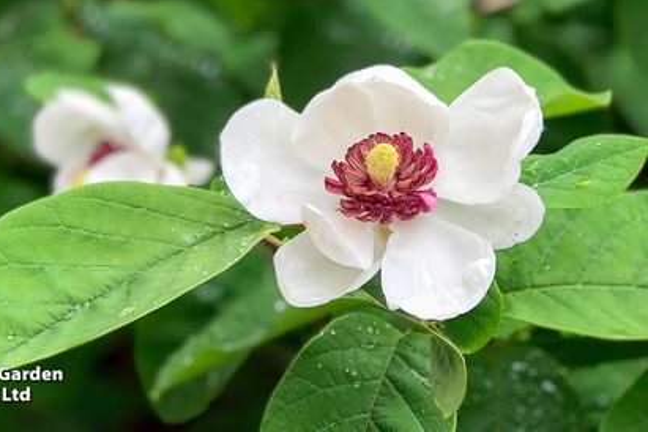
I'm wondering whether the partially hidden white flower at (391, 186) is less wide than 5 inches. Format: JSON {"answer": true}
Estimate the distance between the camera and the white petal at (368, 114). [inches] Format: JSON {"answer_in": 20.5}
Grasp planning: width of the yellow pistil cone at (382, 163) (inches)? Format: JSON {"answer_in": 0.3}
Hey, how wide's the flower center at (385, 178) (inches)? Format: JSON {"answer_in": 1.1}
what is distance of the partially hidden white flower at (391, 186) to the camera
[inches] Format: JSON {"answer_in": 20.1}
